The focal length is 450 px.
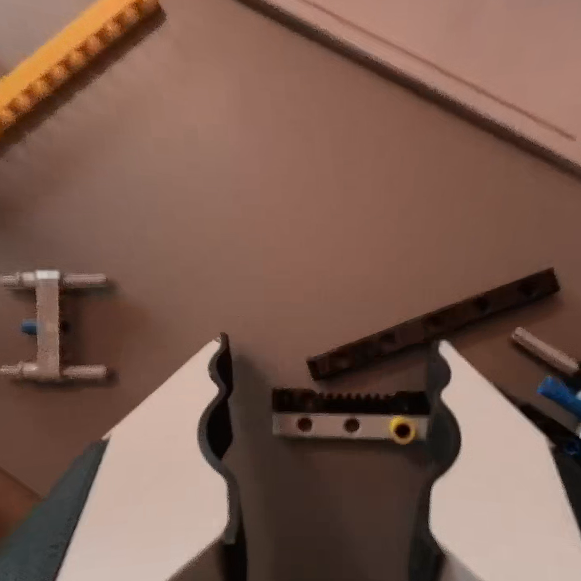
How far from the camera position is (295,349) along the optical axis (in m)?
0.157

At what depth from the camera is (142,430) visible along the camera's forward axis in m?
0.092

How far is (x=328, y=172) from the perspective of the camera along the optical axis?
0.548ft

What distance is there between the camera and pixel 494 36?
162 millimetres

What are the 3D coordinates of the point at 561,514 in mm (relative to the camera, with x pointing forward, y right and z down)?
(65, 46, 38)

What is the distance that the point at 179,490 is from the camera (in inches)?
2.98

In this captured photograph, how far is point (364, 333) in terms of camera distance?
154 mm

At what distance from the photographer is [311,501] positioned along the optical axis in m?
0.146

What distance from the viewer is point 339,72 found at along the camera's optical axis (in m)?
0.173

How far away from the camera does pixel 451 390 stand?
100 mm

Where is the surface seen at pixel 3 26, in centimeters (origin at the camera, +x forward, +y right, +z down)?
(19.7, -10.1, -8.9)
